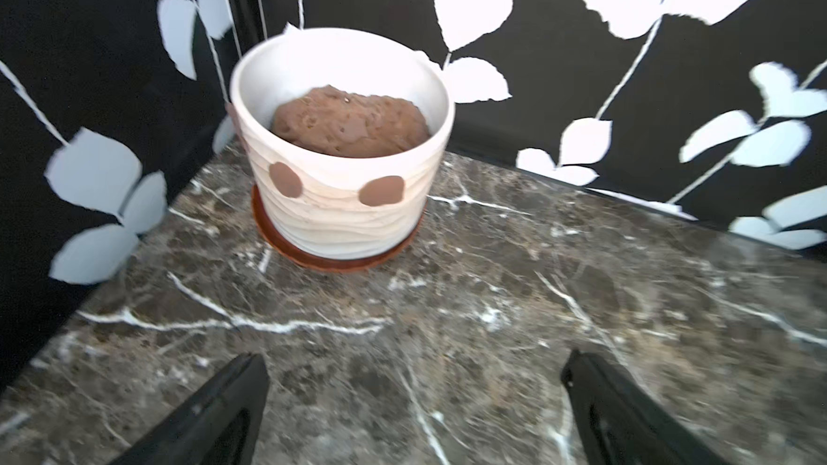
How much more forward travel do the fingers need to be level with the pot @ <338, 217>, in inches? Format: JSON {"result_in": 6.9}
After a 4 inches push forward along its pointing axis, is the end effector still shy of the terracotta saucer @ <332, 264>? Format: JSON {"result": true}
What is the lateral distance, with direction, from the gripper tips to the pot @ <338, 217>, in inches? Format: JSON Use signs: + is right. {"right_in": -2.7}
